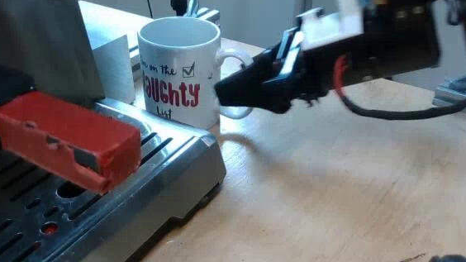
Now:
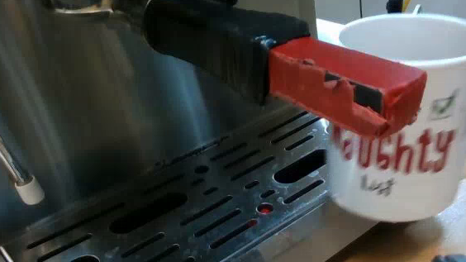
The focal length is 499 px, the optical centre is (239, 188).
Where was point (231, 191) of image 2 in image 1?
[11, 214]
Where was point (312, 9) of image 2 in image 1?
[76, 14]
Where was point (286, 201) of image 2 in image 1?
[71, 217]
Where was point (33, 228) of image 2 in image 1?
out of view
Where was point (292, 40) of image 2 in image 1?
[18, 96]
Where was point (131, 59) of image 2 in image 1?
out of view
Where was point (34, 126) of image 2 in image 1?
out of view
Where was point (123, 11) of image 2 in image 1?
out of view
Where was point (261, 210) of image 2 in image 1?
[45, 230]
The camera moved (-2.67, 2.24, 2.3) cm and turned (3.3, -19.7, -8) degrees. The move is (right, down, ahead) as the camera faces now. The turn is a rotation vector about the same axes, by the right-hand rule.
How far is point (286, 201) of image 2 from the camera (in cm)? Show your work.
Match in image 1: (71, 217)
Lens distortion: small
Without the rotation = (71, 217) rotated by (-3.3, 19.7, 8) degrees = (244, 233)
Disparity in x = 244 − 286 = -42 px
Pixels from centre = 244 − 239 = 5 px
Depth = (focal length × move right − pixels from centre × move ahead) / disparity = (499 × (-2.67) − 5 × 2.3) / (-42) = (-1332.33 − 11.5) / (-42) = -1343.83 / (-42) = 32.0 cm
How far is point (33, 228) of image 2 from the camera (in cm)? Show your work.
Match in image 1: out of view, so can't triangulate
Depth ≈ 31.8 cm
